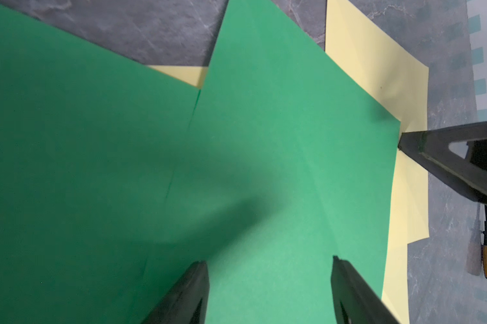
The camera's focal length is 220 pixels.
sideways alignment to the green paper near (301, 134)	right by 23 millimetres
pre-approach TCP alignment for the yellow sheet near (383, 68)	right by 110 millimetres; up by 63 millimetres
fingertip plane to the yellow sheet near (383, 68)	150 millimetres
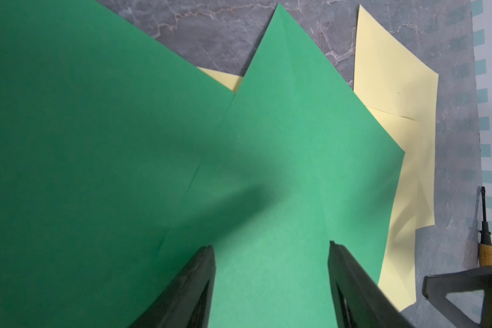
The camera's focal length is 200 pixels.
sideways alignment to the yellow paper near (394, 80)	right by 131 millimetres
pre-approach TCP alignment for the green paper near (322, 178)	right by 40 millimetres; up by 4 millimetres
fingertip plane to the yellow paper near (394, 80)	150 millimetres
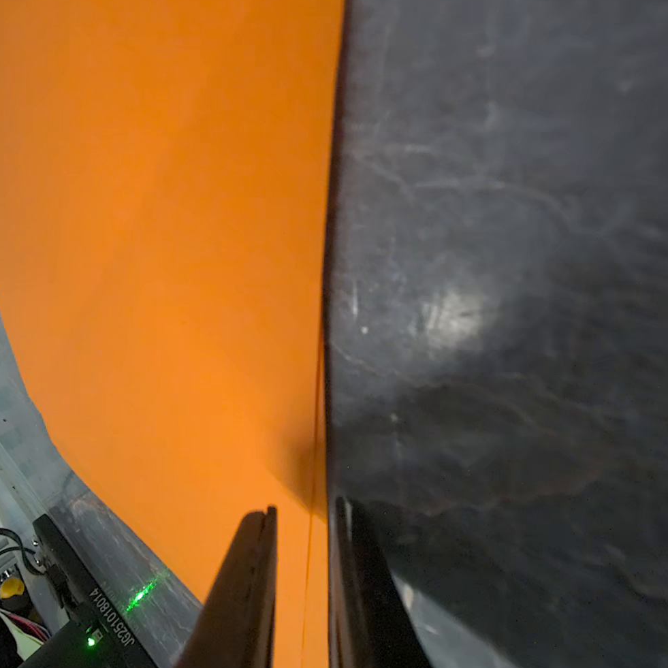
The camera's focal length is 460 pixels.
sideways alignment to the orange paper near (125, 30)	left by 34 millimetres
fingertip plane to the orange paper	36 millimetres
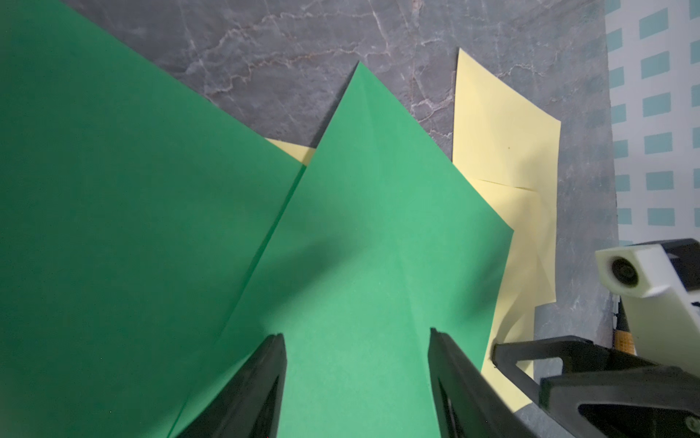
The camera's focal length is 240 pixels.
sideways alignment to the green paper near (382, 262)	right by 17 millimetres
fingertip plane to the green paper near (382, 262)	51 millimetres
